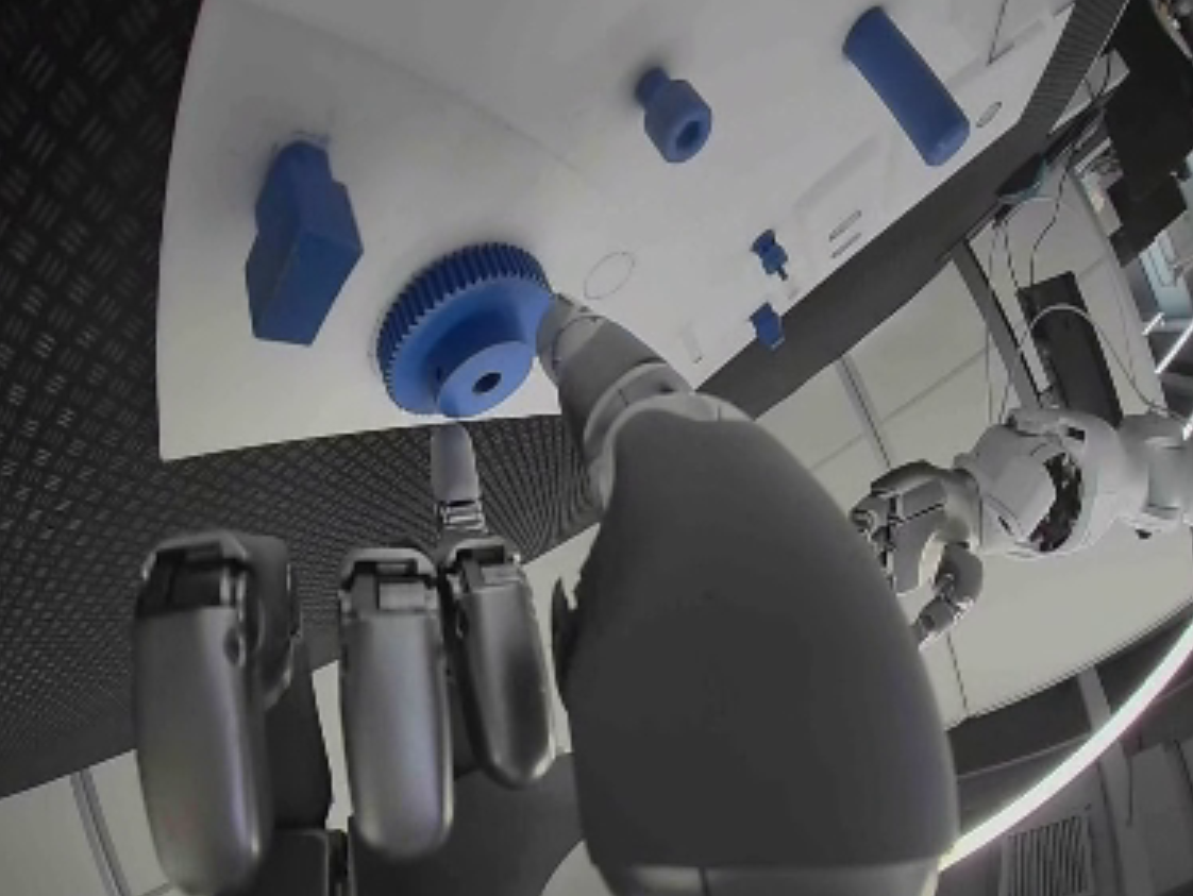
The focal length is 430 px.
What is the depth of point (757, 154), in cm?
13.1
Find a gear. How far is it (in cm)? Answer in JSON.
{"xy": [470, 333], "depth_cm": 12.0}
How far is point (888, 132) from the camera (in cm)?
14.6
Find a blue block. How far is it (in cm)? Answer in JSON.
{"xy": [301, 243], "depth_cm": 5.6}
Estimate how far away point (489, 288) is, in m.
0.114
